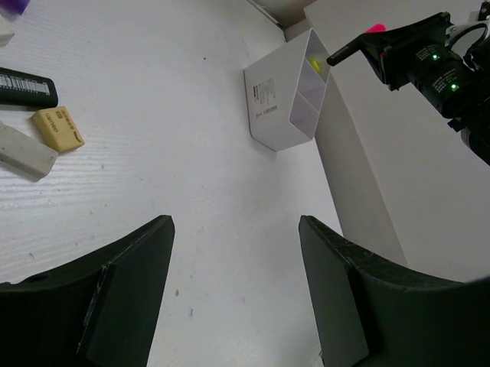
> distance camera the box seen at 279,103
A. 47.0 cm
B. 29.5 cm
A. 47.0 cm
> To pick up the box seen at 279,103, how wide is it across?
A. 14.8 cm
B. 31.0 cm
A. 14.8 cm
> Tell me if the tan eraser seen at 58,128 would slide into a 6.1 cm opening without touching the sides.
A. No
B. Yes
B. Yes
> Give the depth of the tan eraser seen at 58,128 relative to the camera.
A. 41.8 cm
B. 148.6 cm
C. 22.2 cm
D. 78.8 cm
C. 22.2 cm
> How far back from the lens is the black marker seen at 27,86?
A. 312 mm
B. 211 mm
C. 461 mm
B. 211 mm
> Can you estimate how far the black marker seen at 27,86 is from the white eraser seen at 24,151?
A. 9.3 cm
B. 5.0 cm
B. 5.0 cm
